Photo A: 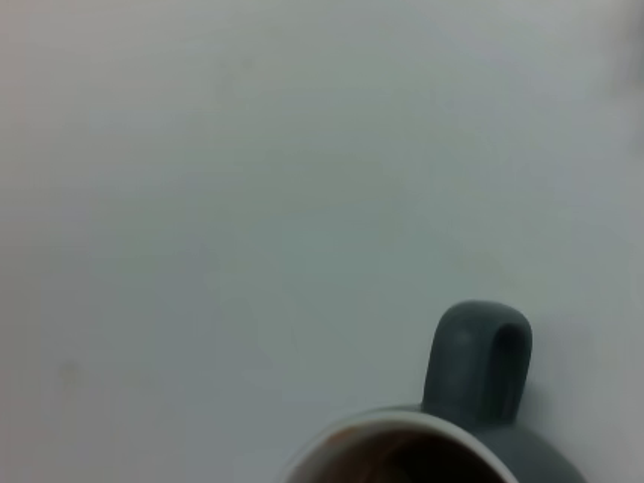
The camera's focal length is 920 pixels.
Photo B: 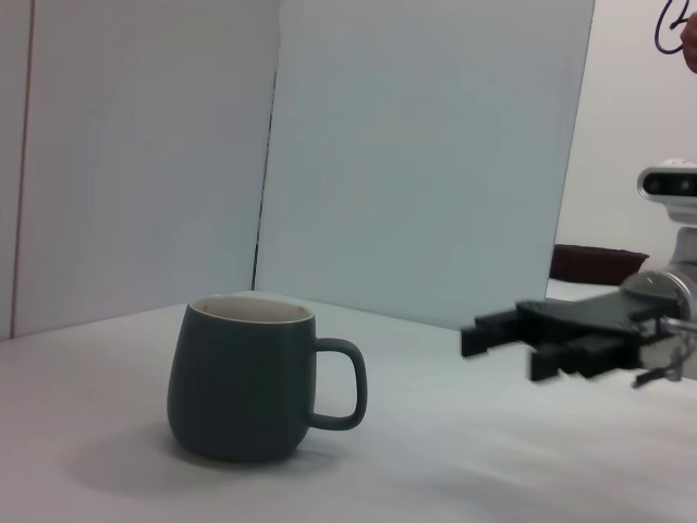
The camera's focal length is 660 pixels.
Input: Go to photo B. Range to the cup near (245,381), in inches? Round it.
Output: Approx. 15 inches
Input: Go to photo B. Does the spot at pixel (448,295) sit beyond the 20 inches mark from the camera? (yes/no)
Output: Yes
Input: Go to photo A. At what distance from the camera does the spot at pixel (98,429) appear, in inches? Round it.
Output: Approx. 15 inches
